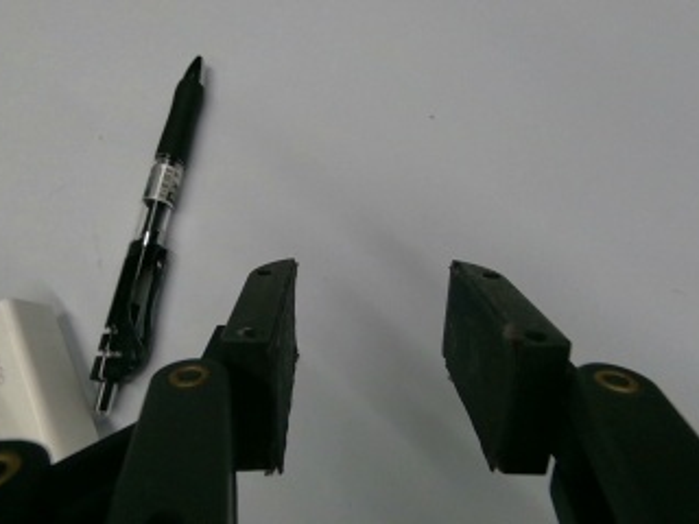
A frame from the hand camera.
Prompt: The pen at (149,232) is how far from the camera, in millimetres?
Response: approx. 167 millimetres

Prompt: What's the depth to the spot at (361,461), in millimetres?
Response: approx. 149 millimetres

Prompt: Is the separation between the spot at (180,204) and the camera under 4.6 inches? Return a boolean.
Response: false

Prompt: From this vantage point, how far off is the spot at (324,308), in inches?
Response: approx. 6.6 inches

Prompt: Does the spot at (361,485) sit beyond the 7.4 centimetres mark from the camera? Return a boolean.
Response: true

